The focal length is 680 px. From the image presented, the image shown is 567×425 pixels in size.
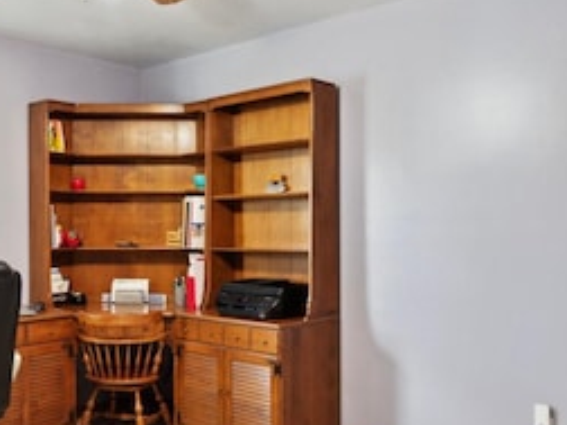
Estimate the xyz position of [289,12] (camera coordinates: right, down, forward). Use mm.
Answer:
(17, -1082, 3689)

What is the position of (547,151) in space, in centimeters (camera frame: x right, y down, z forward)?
(115, -27, 311)

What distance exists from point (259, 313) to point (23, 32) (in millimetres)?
2165

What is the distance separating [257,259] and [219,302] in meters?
0.50

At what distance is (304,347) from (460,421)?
818mm

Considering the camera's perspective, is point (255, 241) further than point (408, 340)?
Yes

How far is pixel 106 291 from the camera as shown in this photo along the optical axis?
447cm

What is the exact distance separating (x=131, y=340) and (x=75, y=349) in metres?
0.39

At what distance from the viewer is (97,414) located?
13.7ft

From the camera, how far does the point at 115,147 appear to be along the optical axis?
14.5 ft

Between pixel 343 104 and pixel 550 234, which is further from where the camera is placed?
pixel 343 104

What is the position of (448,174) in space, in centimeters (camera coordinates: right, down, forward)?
(79, -19, 340)

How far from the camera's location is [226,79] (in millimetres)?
4371

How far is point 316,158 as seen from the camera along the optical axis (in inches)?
143

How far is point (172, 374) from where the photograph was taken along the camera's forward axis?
4.15 m

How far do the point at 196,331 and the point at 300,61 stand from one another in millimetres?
1666

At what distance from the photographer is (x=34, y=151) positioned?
4.10 m

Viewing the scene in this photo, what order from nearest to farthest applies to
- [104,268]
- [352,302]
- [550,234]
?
1. [550,234]
2. [352,302]
3. [104,268]

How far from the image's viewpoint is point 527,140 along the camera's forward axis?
317 centimetres

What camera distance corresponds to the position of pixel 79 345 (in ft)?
13.1

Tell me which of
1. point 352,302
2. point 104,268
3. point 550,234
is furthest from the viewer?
point 104,268

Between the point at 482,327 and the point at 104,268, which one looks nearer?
the point at 482,327

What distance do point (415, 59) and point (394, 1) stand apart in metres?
0.33
